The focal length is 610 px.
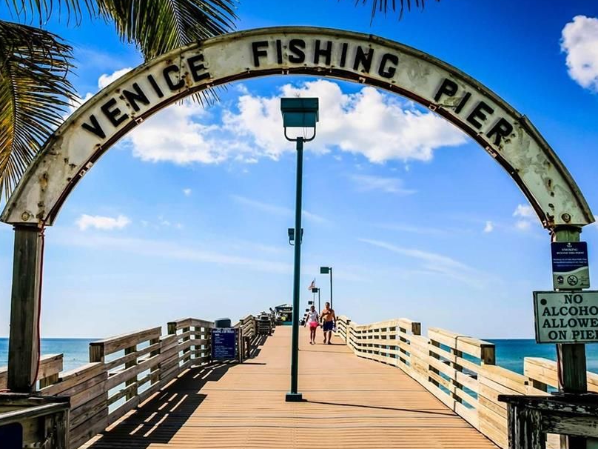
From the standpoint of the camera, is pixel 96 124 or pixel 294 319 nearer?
pixel 96 124

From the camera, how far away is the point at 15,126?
25.1 feet

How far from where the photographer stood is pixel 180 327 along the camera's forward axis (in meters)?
13.1

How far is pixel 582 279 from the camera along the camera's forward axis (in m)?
4.97

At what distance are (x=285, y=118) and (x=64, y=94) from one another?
3843 mm

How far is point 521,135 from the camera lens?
206 inches

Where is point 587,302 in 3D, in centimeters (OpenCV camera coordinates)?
(233, 63, 492)

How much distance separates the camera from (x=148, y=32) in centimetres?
819

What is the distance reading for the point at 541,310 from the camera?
4.91 meters

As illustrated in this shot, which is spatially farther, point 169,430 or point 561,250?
point 169,430

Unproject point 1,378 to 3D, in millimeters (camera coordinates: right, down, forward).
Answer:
(-2729, 1418, 5600)

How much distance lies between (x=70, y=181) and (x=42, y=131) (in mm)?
3018

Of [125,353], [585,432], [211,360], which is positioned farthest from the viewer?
[211,360]

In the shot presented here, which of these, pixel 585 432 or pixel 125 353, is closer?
pixel 585 432

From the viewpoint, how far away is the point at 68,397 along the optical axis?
4.59 metres

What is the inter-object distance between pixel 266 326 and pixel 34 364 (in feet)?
87.1

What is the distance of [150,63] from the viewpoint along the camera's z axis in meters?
5.24

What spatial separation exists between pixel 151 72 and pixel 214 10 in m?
3.13

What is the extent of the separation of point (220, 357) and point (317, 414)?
7631 mm

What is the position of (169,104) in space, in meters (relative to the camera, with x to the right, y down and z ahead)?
(-1.14, -1.06, 5.39)

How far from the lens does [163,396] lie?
33.1 feet

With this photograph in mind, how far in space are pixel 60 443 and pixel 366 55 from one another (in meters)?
4.00

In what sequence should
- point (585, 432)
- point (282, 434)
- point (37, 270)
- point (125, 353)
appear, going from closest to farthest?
point (585, 432) → point (37, 270) → point (282, 434) → point (125, 353)
